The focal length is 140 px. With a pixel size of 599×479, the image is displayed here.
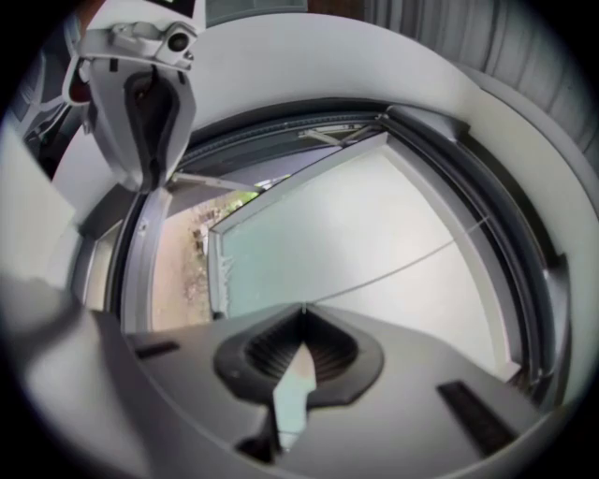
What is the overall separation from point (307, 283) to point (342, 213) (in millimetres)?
213

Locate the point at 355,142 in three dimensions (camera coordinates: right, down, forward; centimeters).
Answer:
(16.9, -30.1, 38.9)

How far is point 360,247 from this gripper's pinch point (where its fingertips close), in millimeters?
271

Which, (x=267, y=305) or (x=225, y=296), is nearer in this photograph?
(x=267, y=305)

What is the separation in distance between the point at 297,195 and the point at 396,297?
1.346ft

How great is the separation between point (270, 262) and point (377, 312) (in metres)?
0.320

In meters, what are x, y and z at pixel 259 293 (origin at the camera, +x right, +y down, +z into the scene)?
(-0.130, 0.173, 0.398)

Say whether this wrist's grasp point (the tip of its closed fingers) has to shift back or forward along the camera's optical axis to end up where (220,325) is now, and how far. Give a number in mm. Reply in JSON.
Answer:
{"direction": "back", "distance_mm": 46}

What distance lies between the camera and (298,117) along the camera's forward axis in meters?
0.303

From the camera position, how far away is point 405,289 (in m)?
0.258

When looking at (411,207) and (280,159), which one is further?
(280,159)

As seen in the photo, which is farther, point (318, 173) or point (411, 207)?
point (318, 173)

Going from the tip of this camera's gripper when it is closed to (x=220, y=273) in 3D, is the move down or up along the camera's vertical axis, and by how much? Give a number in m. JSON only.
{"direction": "down", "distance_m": 0.087}

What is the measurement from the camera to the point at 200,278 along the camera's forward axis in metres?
1.372

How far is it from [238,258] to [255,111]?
1.529ft

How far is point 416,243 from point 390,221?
82 millimetres

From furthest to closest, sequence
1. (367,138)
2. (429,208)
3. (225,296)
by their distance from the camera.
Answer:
(225,296), (367,138), (429,208)

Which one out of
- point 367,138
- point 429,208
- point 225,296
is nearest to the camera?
point 429,208

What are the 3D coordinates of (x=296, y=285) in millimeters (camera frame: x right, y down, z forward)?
(-17, 133, 363)

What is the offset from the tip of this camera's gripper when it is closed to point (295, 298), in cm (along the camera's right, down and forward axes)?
(-1.2, 11.2, 24.4)

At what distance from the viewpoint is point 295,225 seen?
1.415 feet

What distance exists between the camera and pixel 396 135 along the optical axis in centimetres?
32.7

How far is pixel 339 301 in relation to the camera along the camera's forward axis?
1.008 feet

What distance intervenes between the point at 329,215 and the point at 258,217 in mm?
267

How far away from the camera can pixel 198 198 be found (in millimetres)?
482

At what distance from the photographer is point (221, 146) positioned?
0.290 m

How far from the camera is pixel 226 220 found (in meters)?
0.518
